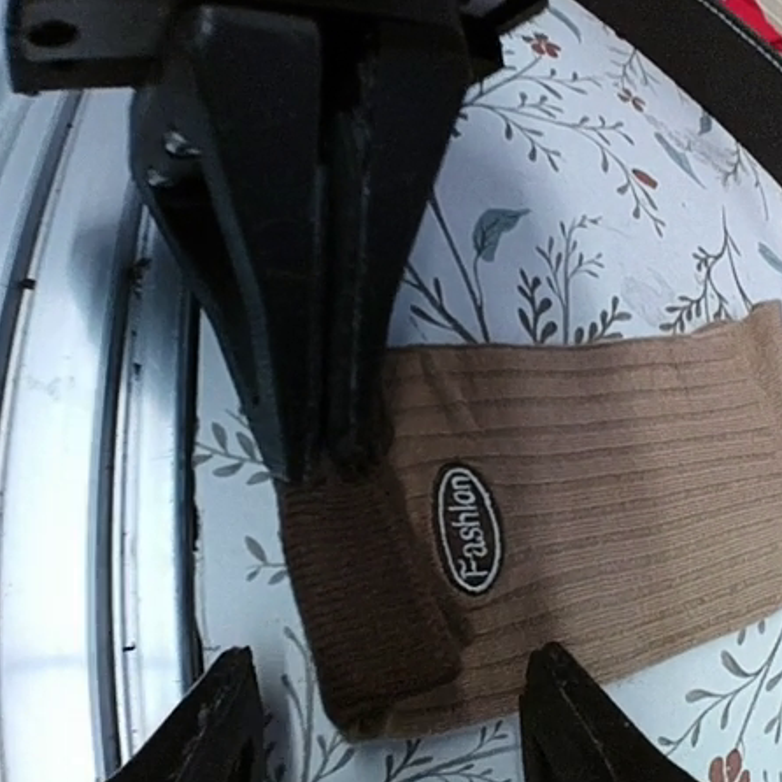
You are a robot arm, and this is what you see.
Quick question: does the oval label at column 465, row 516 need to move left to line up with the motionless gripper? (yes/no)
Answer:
Yes
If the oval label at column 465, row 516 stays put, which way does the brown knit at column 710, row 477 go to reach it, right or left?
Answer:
Left
